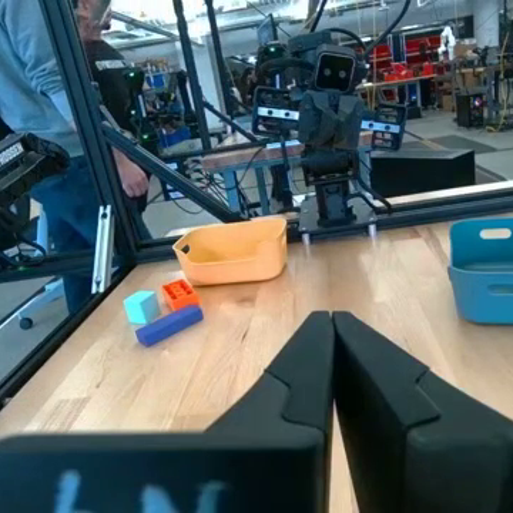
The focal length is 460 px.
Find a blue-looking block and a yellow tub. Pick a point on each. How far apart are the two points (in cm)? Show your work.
Blue-looking block: at (187, 315), depth ≈ 53.5 cm
Yellow tub: at (241, 241), depth ≈ 69.1 cm
Offset in the image plane ≈ 10.1 cm
Depth offset = 69.1 - 53.5 = 15.6 cm
Total distance = √(offset in the image plane² + depth offset²) = √(10.1² + 15.6²) = 18.6 cm
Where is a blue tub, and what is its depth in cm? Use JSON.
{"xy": [503, 284], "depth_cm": 41.1}
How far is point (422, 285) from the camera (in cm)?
53.9
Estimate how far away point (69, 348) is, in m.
0.532
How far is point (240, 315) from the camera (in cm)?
54.3
